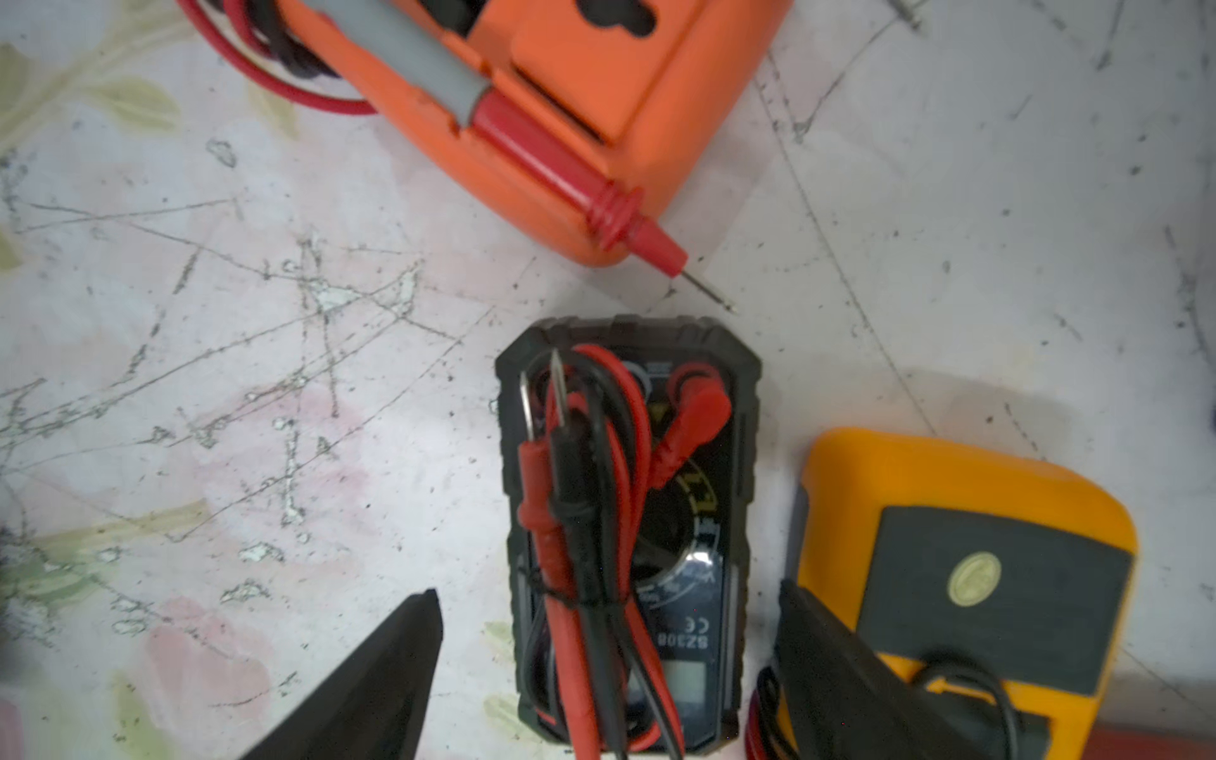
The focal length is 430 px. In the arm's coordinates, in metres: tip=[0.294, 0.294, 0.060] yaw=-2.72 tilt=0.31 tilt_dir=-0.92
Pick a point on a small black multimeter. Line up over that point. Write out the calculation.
Small black multimeter: pixel (626, 527)
Spot straight below the gripper: (604, 614)
Gap right in the image ≈ 0.004 m
Gap up in the image ≈ 0.022 m
Image right, in the arm's axes = (cos(yaw), sin(yaw)) = (cos(-2.72), sin(-2.72)) = (-0.912, -0.409)
Image up, in the arm's axes = (-sin(yaw), cos(yaw)) = (0.409, -0.912)
Move = gap right * image right + gap up * image up = 0.004 * (-0.912, -0.409) + 0.022 * (0.409, -0.912) = (0.005, -0.022) m
Goal = tip + move = (0.294, 0.294) + (0.005, -0.022) = (0.299, 0.272) m
Distance to move = sqrt(0.005^2 + (-0.022)^2) = 0.023 m
Lined up before the move (within 0.02 m)? 0.023 >= 0.02, so no
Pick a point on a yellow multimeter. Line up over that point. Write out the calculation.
Yellow multimeter: pixel (953, 527)
Spot straight below the gripper: (604, 614)
Gap right in the image ≈ 0.079 m
Gap up in the image ≈ 0.017 m
Image right, in the arm's axes = (cos(yaw), sin(yaw)) = (cos(-2.72), sin(-2.72)) = (-0.912, -0.409)
Image up, in the arm's axes = (-sin(yaw), cos(yaw)) = (0.409, -0.912)
Move = gap right * image right + gap up * image up = 0.079 * (-0.912, -0.409) + 0.017 * (0.409, -0.912) = (-0.065, -0.048) m
Goal = tip + move = (0.294, 0.294) + (-0.065, -0.048) = (0.229, 0.246) m
Distance to move = sqrt((-0.065)^2 + (-0.048)^2) = 0.081 m
Lined up before the move (within 0.02 m)? 0.081 >= 0.02, so no
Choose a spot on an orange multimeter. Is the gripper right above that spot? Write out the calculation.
Orange multimeter: pixel (592, 99)
Spot straight below the gripper: (604, 614)
Gap right in the image ≈ -0.003 m
Gap up in the image ≈ 0.100 m
Image right, in the arm's axes = (cos(yaw), sin(yaw)) = (cos(-2.72), sin(-2.72)) = (-0.912, -0.409)
Image up, in the arm's axes = (-sin(yaw), cos(yaw)) = (0.409, -0.912)
Move = gap right * image right + gap up * image up = -0.003 * (-0.912, -0.409) + 0.100 * (0.409, -0.912) = (0.044, -0.090) m
Goal = tip + move = (0.294, 0.294) + (0.044, -0.090) = (0.338, 0.204) m
Distance to move = sqrt(0.044^2 + (-0.090)^2) = 0.100 m
Lined up (within 0.02 m)? 0.100 >= 0.02, so no
